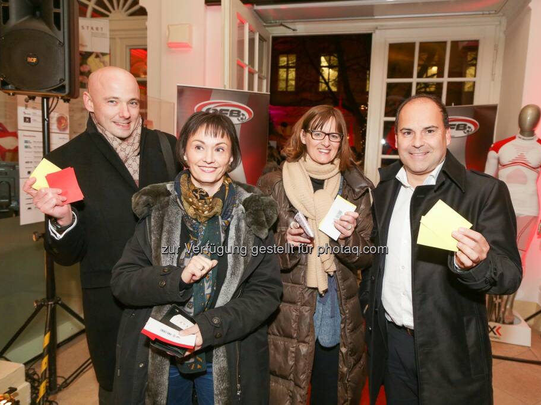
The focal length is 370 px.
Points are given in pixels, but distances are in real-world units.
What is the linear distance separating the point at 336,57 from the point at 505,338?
6.25 m

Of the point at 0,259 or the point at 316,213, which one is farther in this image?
the point at 0,259

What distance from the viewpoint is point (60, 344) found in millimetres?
3348

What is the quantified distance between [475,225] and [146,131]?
5.14ft

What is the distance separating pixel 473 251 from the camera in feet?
3.55

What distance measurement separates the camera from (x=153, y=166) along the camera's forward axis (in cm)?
180

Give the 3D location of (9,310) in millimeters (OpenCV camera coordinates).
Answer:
(-1996, 829, 2858)

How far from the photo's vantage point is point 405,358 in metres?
1.52

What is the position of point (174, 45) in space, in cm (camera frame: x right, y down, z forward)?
(-103, -169, 396)

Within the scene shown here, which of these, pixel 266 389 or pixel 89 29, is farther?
pixel 89 29

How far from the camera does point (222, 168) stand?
4.59ft

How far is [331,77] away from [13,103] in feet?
20.9

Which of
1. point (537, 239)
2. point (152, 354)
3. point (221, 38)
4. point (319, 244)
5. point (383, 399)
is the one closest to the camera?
point (152, 354)

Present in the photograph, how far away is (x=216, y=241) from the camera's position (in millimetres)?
1356

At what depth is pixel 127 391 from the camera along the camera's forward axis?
1308 millimetres

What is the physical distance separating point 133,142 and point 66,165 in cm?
30

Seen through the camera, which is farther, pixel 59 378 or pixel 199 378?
pixel 59 378

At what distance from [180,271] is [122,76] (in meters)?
1.00

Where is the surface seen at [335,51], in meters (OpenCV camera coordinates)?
(1.38, -3.23, 7.76)

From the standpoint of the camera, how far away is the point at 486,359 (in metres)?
1.36

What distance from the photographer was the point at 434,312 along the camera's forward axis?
4.46ft

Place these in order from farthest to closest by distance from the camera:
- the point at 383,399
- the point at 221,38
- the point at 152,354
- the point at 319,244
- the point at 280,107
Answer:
the point at 280,107, the point at 221,38, the point at 383,399, the point at 319,244, the point at 152,354

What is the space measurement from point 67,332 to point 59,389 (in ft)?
2.77
